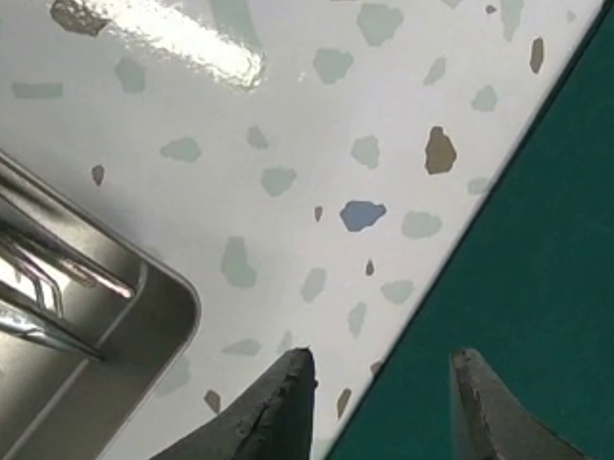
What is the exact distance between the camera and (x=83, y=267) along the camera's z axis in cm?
19.6

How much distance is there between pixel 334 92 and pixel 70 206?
0.09 m

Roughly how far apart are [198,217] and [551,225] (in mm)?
169

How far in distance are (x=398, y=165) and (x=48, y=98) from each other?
115 mm

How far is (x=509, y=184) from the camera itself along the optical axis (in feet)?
0.95

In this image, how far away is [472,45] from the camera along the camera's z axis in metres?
0.26

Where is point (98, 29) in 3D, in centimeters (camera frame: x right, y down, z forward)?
(-4.7, -4.6, 18.2)

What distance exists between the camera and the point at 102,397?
0.649 ft

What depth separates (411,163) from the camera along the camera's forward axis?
0.26 m

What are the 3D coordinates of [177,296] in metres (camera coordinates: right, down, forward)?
(-0.031, 0.017, 0.193)

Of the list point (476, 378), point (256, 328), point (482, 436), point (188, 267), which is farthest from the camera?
point (256, 328)

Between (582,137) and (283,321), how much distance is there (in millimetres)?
156

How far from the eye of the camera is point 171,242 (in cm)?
21.2

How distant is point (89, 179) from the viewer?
0.19 m

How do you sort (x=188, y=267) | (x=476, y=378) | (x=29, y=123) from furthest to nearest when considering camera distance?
(x=188, y=267), (x=29, y=123), (x=476, y=378)

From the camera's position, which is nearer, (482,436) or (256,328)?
(482,436)

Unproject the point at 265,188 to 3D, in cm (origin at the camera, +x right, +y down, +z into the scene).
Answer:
(-1.1, -1.2, 22.5)

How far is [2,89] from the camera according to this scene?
0.17 meters

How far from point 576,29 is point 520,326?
0.13m

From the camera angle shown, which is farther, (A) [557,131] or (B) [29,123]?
(A) [557,131]

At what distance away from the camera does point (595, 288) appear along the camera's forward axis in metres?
0.36

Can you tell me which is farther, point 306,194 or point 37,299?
point 306,194

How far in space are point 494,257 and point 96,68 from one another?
0.18 meters
